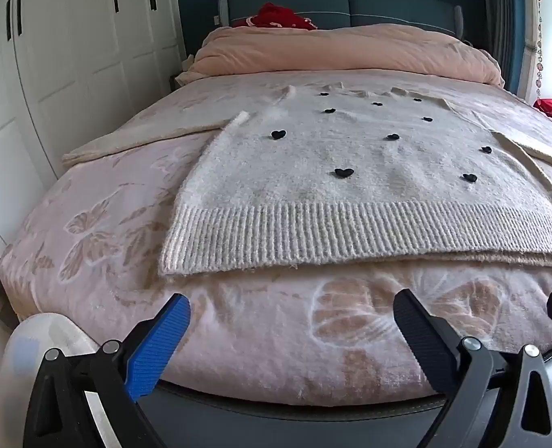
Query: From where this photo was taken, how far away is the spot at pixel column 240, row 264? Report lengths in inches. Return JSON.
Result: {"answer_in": 6.8}
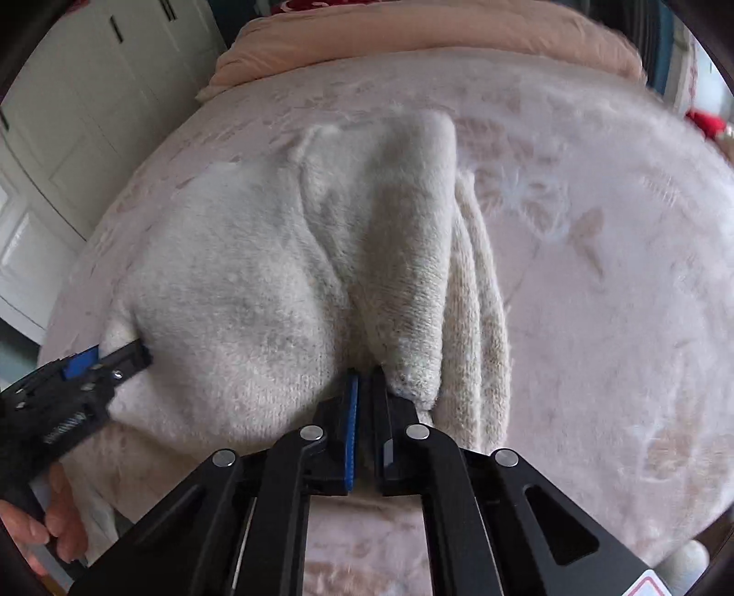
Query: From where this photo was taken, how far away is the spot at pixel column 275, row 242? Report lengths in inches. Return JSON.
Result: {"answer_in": 5.1}
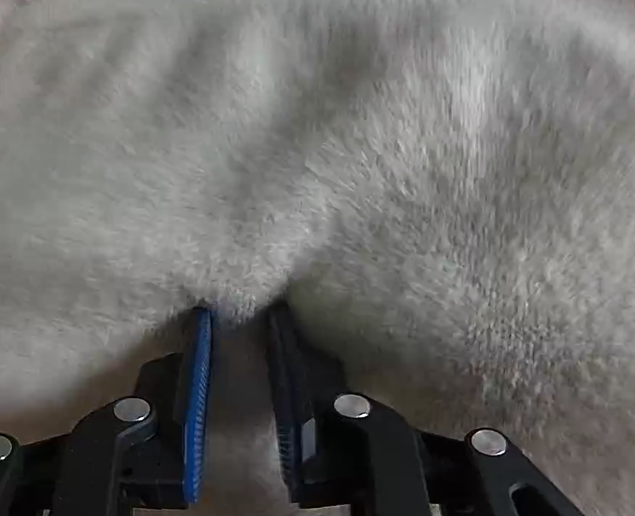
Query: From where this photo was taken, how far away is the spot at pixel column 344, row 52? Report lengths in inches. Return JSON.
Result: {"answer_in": 5.8}
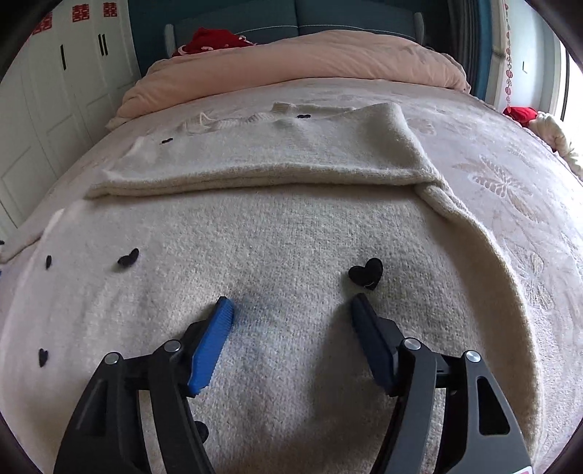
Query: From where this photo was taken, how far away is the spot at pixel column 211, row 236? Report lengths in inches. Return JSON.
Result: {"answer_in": 6.0}
